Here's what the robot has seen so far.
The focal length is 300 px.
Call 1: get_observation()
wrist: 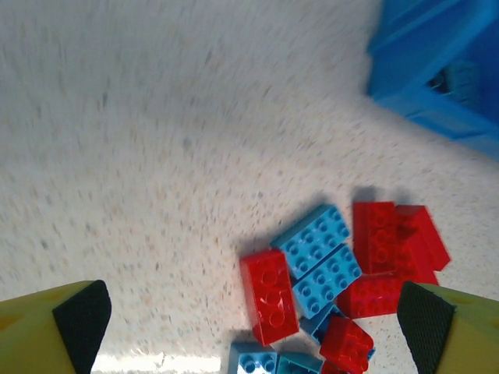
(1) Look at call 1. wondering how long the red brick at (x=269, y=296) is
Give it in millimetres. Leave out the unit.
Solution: 66
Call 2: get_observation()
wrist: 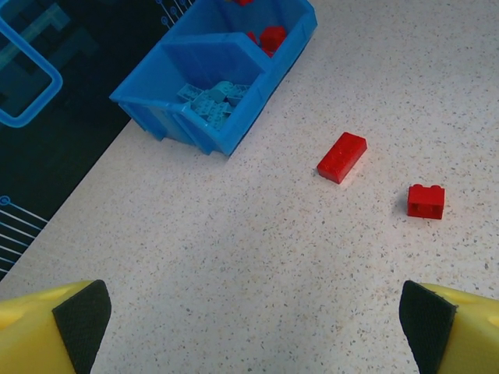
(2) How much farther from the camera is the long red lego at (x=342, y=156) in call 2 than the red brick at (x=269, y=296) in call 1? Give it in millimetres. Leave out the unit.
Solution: 148
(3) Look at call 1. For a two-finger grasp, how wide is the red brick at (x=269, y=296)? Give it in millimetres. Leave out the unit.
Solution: 36
